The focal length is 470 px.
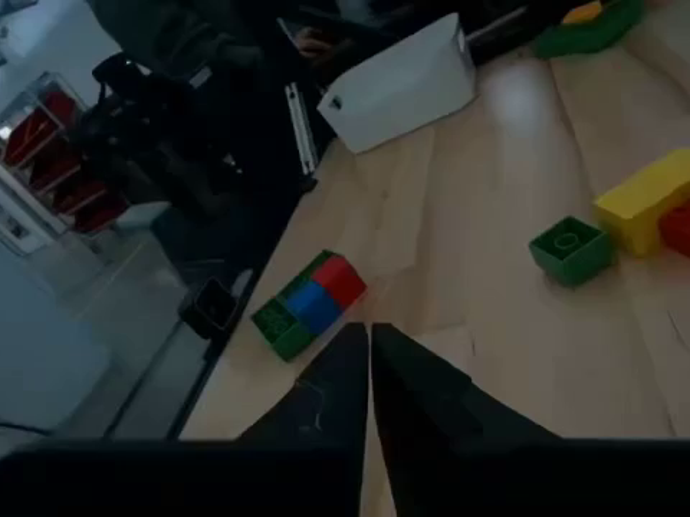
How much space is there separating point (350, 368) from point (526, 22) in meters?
0.70

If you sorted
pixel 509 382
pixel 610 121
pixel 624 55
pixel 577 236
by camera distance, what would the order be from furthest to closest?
pixel 624 55, pixel 610 121, pixel 577 236, pixel 509 382

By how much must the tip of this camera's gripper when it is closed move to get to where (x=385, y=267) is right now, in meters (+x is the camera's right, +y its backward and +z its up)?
(0.029, -0.297, 0.011)

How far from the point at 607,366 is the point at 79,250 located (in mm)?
3280

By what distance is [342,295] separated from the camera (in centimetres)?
38.6

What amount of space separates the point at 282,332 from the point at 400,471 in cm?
29.7

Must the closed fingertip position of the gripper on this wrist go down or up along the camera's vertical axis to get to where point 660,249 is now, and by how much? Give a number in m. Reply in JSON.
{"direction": "up", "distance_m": 0.024}

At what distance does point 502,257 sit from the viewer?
1.106 feet

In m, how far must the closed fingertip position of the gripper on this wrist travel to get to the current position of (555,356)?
0.18

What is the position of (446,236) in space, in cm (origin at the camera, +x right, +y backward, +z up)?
(8.4, -39.4, 1.8)

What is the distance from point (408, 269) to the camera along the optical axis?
1.267 feet

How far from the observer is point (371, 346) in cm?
9.4

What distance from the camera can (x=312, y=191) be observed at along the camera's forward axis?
64.4cm

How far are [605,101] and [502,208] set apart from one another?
147 millimetres

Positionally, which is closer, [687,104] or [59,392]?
[687,104]

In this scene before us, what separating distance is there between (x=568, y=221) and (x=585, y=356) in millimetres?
88

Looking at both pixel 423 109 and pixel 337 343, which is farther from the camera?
pixel 423 109

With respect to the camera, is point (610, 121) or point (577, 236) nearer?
point (577, 236)

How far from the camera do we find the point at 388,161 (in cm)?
57.9

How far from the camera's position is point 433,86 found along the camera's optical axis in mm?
564

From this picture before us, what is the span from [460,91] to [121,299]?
2489 millimetres

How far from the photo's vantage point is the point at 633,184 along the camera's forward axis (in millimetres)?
278

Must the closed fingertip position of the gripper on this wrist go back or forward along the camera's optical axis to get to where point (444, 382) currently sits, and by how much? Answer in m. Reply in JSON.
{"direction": "back", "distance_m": 0.035}

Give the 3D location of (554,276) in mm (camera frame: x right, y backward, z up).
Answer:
(125, -285, -11)

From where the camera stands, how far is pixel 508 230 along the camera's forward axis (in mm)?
357

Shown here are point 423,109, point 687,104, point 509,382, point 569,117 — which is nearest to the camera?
point 509,382

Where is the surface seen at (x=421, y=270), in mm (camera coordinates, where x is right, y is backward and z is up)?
(61, -376, -10)
